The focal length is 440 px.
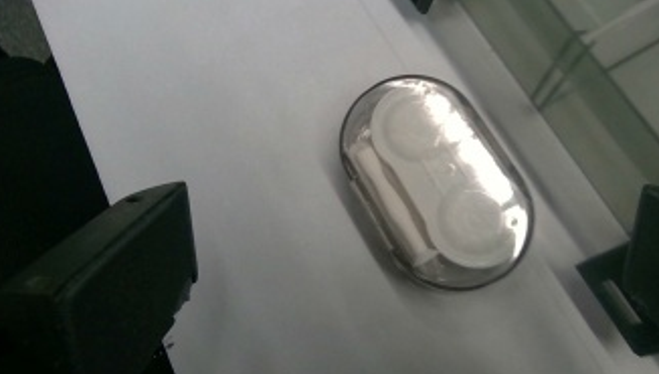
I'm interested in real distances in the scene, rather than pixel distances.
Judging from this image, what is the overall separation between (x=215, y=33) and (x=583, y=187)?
0.14 meters

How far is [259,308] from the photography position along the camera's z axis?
138mm

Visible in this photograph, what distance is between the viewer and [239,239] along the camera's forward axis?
14.4 centimetres

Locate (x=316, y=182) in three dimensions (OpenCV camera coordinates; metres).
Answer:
(-0.004, -0.001, 0.143)

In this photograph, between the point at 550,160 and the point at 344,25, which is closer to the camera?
the point at 550,160

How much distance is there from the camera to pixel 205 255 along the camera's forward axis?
14.4 cm

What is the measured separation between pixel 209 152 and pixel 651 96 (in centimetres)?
14.4

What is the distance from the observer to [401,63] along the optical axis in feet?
0.48

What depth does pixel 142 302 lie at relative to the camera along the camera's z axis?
7.6 cm

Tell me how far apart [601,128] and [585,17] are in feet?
0.20

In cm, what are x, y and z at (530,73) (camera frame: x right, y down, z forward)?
(5.8, -3.3, 12.2)

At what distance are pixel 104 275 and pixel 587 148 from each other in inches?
4.54

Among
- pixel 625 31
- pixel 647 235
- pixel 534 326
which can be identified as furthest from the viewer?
pixel 534 326

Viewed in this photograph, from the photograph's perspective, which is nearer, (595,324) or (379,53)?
(595,324)

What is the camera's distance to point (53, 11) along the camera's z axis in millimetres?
175

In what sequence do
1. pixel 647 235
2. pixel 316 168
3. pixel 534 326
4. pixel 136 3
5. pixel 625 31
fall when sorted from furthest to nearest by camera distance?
pixel 136 3
pixel 316 168
pixel 534 326
pixel 625 31
pixel 647 235

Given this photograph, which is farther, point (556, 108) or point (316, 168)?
point (316, 168)

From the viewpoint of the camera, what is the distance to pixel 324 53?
15.2 centimetres

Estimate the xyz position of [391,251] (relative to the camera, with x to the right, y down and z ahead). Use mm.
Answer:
(17, 18, 122)

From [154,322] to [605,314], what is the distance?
117mm

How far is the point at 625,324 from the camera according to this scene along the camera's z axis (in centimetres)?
11.0

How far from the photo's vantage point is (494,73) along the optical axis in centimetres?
13.9

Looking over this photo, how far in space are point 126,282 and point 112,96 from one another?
0.11 metres
